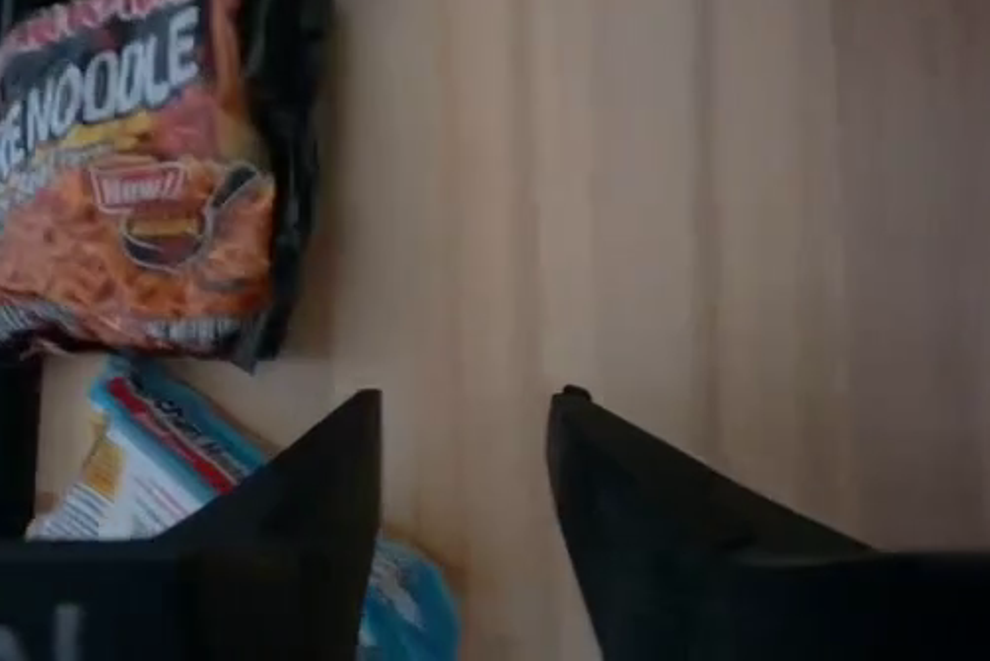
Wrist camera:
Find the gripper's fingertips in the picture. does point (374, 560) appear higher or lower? Point (374, 560) is lower in the picture.
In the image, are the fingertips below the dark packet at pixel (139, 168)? Yes.
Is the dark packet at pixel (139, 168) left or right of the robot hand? Easy: left.
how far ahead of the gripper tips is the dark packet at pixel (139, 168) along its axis I'd say 6.8 centimetres.
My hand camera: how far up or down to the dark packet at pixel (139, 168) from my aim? It's 3.4 centimetres up.
